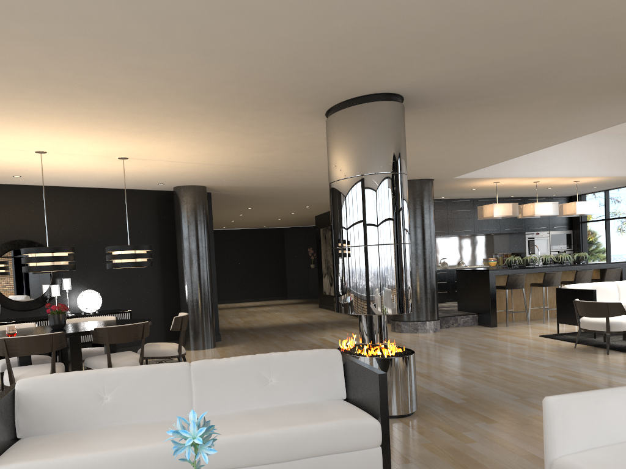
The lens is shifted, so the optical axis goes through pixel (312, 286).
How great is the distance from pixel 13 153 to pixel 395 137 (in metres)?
4.26

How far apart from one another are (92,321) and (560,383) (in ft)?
17.9

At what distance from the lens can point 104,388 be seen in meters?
3.12

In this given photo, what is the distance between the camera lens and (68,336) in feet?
18.2

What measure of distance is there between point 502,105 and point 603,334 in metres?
4.26

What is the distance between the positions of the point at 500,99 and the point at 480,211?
5.99 m

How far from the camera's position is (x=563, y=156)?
1020 cm

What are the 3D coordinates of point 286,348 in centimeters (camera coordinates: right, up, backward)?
(-43, -101, -872)

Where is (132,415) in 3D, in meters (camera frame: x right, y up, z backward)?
(-1.05, -0.75, -3.13)

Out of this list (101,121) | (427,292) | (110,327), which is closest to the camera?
(101,121)

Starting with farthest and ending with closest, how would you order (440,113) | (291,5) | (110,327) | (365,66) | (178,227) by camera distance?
(178,227) > (110,327) > (440,113) > (365,66) > (291,5)

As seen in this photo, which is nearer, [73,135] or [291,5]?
[291,5]

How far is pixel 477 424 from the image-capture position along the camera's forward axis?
4342 mm

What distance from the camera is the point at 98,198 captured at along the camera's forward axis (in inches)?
340

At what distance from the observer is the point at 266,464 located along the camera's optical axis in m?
2.76

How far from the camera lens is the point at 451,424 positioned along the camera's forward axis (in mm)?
4374

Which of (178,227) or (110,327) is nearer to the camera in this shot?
(110,327)

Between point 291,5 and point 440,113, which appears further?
point 440,113

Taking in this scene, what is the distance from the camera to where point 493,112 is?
5.27 m

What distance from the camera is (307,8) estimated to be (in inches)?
115

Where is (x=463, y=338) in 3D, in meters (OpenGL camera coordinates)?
(2.46, -0.85, -8.85)

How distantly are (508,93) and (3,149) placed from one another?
5.12 metres

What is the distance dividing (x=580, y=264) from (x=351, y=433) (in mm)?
9049
